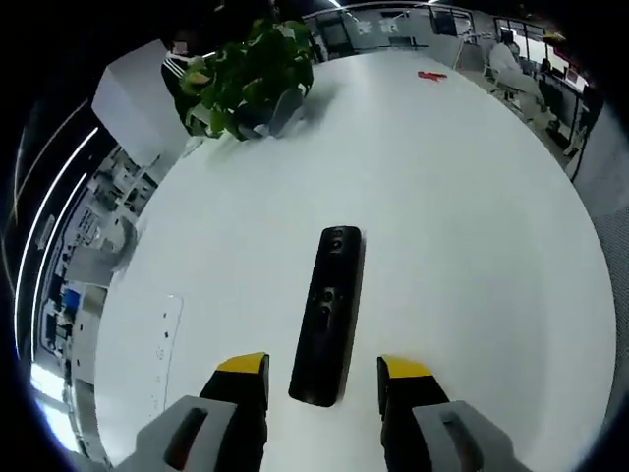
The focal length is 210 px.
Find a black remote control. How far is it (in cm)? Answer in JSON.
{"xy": [317, 369], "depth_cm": 13.8}
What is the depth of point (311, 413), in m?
0.131
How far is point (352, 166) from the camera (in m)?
0.253
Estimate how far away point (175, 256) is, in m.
0.299
